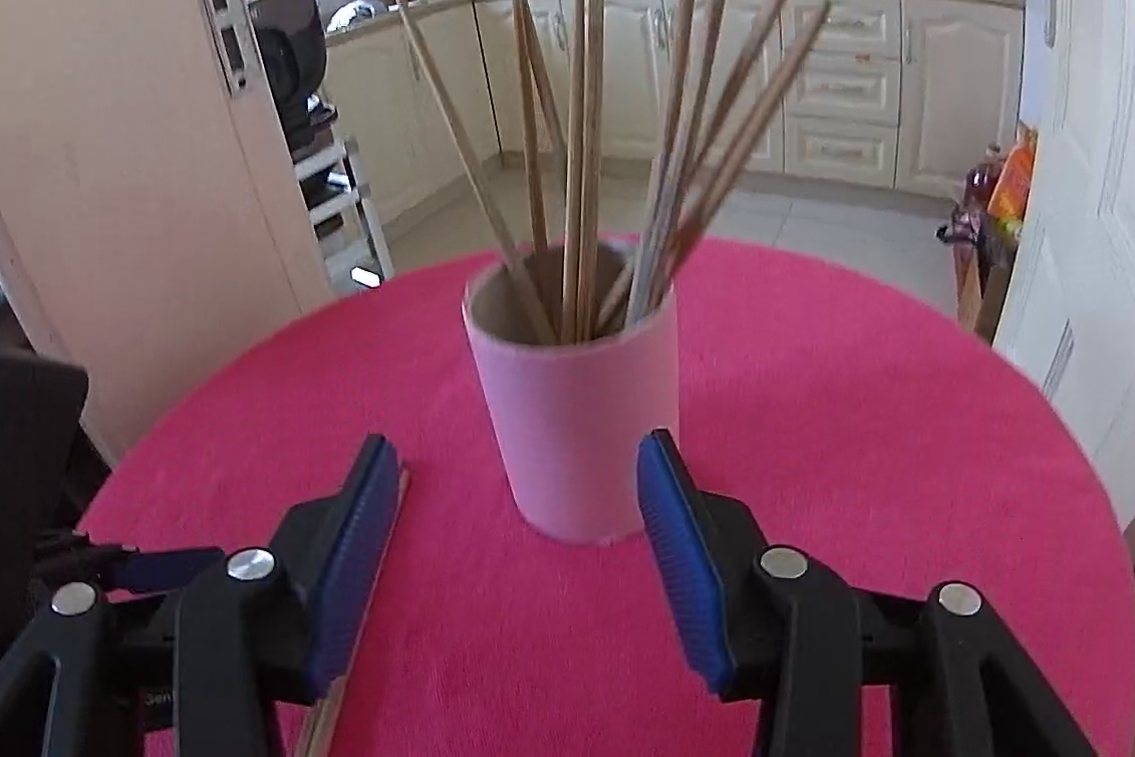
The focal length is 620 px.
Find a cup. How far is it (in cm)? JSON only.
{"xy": [572, 412], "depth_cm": 20.9}
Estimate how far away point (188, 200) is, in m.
0.464
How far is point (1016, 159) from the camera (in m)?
1.192
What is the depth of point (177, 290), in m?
0.468
